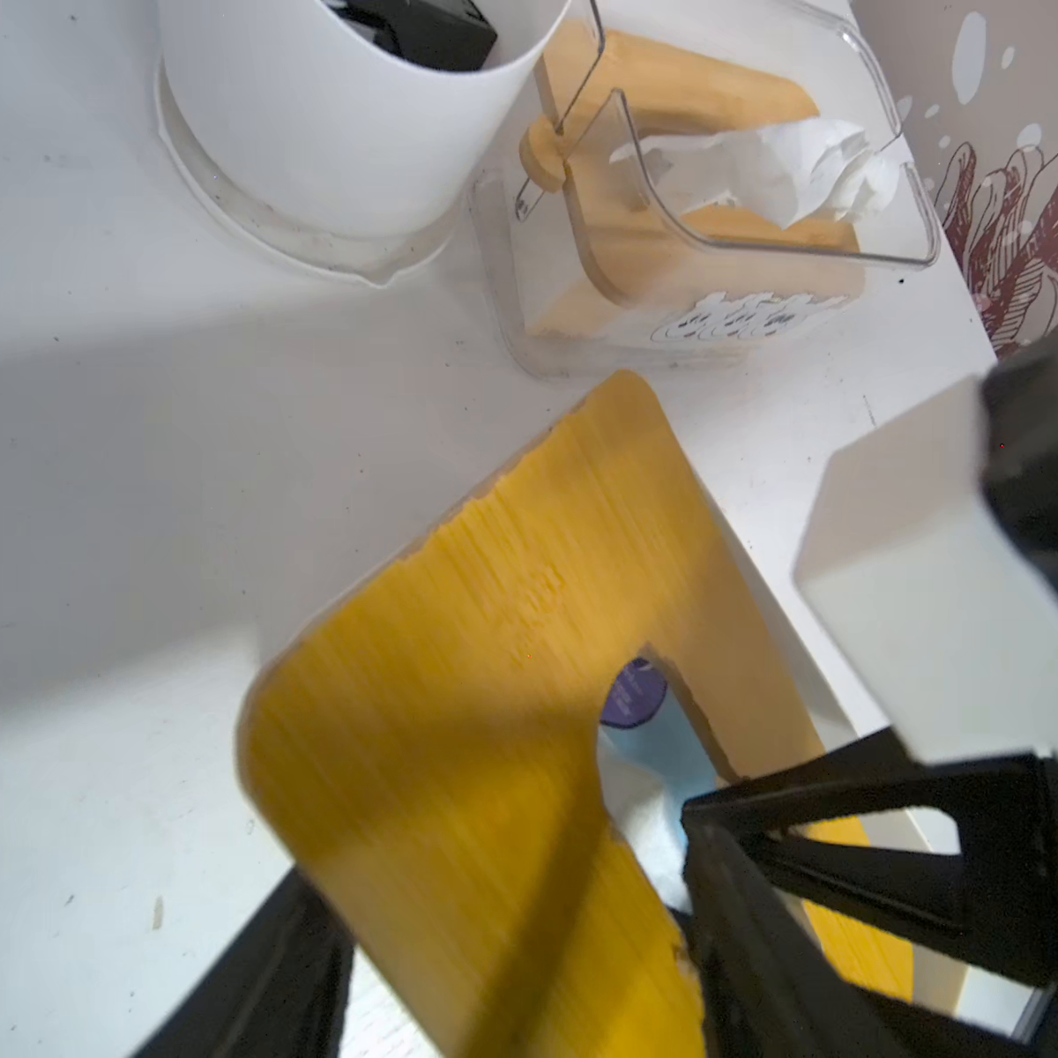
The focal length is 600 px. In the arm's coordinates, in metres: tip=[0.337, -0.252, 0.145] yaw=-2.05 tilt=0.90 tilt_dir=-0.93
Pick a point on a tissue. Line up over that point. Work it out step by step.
Tissue: at (788, 170)
Spot straight below the gripper: (529, 853)
Error right in the image: about 0.091 m
Error up in the image: about 0.171 m
Image right, in the arm's axes = (cos(yaw), sin(yaw)) = (cos(-2.05), sin(-2.05)) = (-0.461, -0.887)
Image up, in the arm's axes = (-sin(yaw), cos(yaw)) = (0.887, -0.461)
Move = error right * image right + error up * image up = 0.091 * (-0.461, -0.887) + 0.171 * (0.887, -0.461) = (0.110, -0.160) m
New position = tip + move = (0.337, -0.252) + (0.110, -0.160) = (0.447, -0.412) m
Distance to move = sqrt(0.110^2 + (-0.160)^2) = 0.194 m
Already lined up (within 0.02 m)? 0.194 >= 0.02, so no
